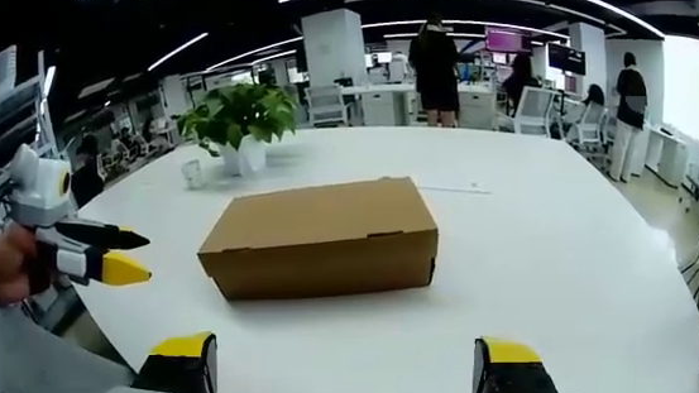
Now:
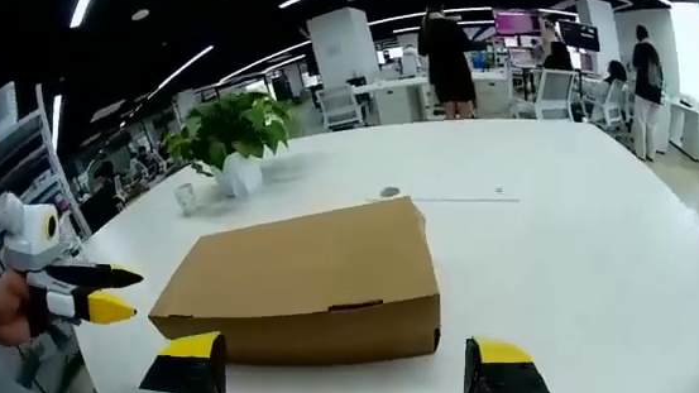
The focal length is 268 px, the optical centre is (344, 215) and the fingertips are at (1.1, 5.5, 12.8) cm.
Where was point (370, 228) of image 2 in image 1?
[384, 193]
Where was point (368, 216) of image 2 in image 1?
[379, 186]
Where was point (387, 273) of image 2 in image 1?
[400, 218]
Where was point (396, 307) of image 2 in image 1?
[407, 238]
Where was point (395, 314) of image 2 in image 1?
[406, 243]
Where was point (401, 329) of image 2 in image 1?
[406, 258]
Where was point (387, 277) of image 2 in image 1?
[401, 220]
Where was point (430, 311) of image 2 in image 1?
[429, 244]
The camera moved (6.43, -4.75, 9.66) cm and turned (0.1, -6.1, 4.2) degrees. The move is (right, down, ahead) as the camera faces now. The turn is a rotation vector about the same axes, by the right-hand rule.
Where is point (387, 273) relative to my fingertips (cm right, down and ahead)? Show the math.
In image 1: (400, 218)
Lens distortion: small
Without the rotation = (400, 218) rotated by (-0.1, 6.1, -4.2) degrees = (431, 213)
Shift in y = 213 - 273 = -60 px
Pixels from centre = 213 - 215 = -2 px
Depth = (focal length * move down - pixels from centre * move ahead) / shift = (268 * (-4.75) - (-2) * 9.66) / (-60) = (-1273 - (-19.32)) / (-60) = -1253.68 / (-60) = 20.9 cm
Right of the camera: about 3.5 cm
Down from the camera: about 4.7 cm
From the fingertips = (right, down, depth) - fingertips = (3.5, 4.7, 20.9) - (1.1, 5.5, 12.8) = (2.4, -0.8, 8.1) cm
Between the fingers? no
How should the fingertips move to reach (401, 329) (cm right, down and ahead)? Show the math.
In image 1: (406, 258)
Lens distortion: too large to triangulate
Depth by eye: about 19.3 cm
Right of the camera: about 4.5 cm
Down from the camera: about 8.9 cm
From the fingertips = (right, down, depth) - fingertips = (4.5, 8.9, 19.3) - (1.1, 5.5, 12.8) = (3.4, 3.4, 6.5) cm
Between the fingers? no
